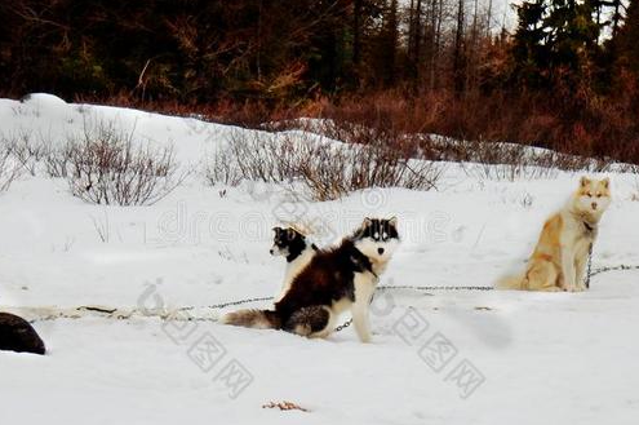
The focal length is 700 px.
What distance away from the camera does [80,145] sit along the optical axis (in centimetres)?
1388

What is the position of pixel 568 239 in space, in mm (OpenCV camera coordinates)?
(2604, 284, 7425)

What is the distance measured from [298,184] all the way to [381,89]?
15.4 meters

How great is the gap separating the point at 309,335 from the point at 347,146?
322 inches

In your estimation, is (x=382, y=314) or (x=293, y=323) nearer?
(x=293, y=323)

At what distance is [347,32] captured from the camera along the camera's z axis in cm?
3417

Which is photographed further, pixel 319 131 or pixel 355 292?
pixel 319 131

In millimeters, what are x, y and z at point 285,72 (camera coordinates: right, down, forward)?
(-1204, -4993, 25200)

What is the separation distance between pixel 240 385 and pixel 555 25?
1111 inches

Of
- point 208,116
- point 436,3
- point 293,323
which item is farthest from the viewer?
point 436,3

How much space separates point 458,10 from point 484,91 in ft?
48.6

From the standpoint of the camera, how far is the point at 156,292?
23.9 ft

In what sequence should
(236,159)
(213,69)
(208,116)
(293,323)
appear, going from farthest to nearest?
(213,69) → (208,116) → (236,159) → (293,323)

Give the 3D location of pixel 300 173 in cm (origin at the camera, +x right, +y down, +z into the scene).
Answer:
(-35, -71, 1286)

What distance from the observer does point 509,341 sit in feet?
18.4

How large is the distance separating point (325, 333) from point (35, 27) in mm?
22826

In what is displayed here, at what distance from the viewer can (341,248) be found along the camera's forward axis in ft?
19.2

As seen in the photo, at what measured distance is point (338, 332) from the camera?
6.10 meters

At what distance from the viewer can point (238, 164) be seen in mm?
14077

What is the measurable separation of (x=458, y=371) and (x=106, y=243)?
5.56 meters

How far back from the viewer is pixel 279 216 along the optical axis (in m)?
10.9

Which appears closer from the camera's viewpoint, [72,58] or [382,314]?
[382,314]

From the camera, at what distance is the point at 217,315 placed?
18.9ft
